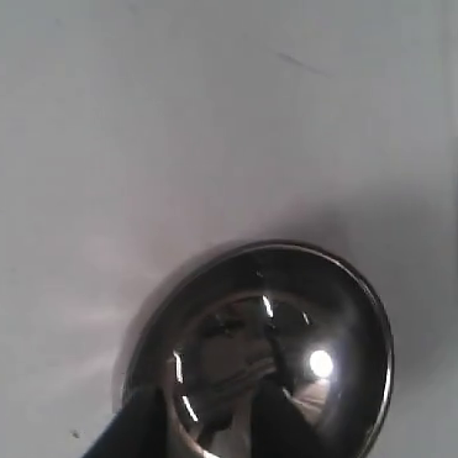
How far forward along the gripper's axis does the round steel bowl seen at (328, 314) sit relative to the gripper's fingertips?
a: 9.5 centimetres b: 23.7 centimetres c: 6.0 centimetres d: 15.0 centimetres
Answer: d: 15.0 centimetres
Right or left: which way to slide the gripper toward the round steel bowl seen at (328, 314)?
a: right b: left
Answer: a: right
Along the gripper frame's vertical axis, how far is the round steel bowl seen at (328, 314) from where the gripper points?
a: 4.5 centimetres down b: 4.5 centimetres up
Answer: a: 4.5 centimetres down
